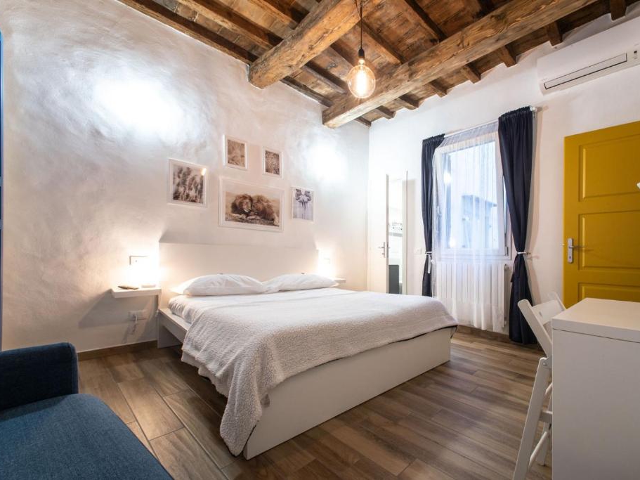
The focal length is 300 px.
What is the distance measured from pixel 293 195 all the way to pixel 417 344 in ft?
8.20

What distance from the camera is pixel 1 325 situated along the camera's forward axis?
6.29 ft

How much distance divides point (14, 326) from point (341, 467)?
264 cm

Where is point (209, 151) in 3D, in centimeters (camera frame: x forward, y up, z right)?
(333, 98, -122)

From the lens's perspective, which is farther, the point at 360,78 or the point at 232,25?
the point at 232,25

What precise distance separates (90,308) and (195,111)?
2.17 meters

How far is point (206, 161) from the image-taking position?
3309 mm

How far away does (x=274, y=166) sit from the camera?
12.6 ft

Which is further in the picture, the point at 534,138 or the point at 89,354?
the point at 534,138

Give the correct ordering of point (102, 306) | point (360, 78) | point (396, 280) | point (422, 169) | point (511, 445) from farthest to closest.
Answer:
point (396, 280) > point (422, 169) > point (102, 306) > point (360, 78) > point (511, 445)

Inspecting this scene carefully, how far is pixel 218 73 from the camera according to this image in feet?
11.3

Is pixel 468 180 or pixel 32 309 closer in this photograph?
pixel 32 309

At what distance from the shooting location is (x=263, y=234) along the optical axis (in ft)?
12.3

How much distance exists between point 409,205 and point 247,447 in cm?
372

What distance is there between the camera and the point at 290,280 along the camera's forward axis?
3331 millimetres

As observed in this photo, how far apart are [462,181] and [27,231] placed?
172 inches

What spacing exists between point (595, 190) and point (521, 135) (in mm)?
944

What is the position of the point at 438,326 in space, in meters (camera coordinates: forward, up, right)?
(2.44, -0.72, 0.98)

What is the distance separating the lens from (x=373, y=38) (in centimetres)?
307

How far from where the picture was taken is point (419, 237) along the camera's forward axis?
13.9ft

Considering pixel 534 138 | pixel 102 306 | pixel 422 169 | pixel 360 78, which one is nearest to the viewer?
pixel 360 78

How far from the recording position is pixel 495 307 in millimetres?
3352

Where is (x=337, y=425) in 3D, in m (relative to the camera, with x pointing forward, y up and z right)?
(1.66, -1.04, 0.10)
